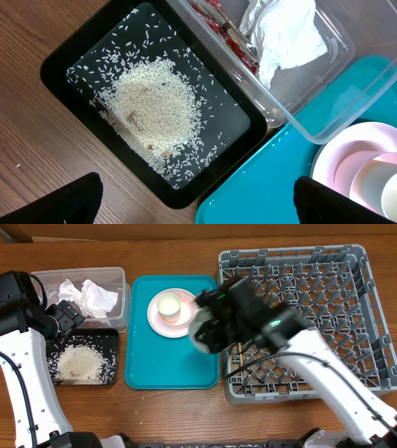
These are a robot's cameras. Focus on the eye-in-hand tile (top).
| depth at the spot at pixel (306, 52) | 30.6 centimetres |
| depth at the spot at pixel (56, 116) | 29.9 centimetres |
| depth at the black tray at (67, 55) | 27.6 centimetres |
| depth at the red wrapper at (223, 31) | 27.6 centimetres |
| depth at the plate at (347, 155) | 33.3 centimetres |
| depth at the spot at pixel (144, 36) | 29.6 centimetres |
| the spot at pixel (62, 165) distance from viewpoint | 30.8 centimetres |
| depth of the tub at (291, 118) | 27.1 centimetres |
